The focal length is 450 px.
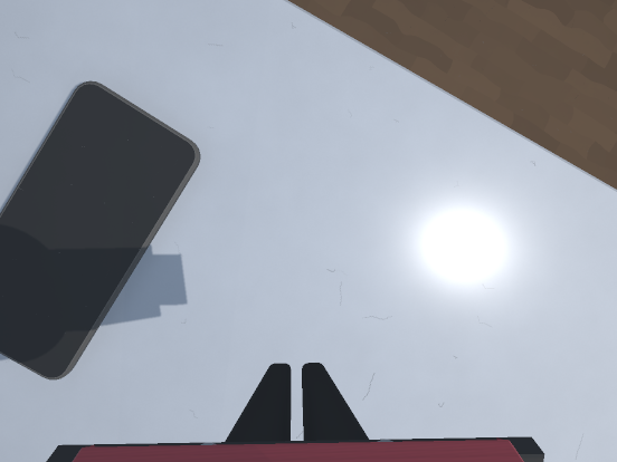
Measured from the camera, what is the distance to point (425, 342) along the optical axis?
27.4 centimetres

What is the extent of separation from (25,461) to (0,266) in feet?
0.384

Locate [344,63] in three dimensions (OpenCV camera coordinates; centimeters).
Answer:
(2.0, -9.6, 25.9)

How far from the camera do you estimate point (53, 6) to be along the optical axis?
0.246m

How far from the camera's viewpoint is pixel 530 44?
2.960 ft

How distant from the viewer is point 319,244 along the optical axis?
265 mm

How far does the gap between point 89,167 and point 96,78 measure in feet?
0.166

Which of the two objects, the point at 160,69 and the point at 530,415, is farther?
the point at 530,415

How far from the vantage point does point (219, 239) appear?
261 millimetres

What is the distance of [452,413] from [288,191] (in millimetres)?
169

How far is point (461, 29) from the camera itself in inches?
35.06

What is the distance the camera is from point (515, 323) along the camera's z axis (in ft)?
0.908

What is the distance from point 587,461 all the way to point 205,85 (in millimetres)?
328

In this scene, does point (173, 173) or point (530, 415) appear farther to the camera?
point (530, 415)

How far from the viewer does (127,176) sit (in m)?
0.247

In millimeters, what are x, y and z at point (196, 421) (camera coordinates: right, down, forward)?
(-67, 113, 267)
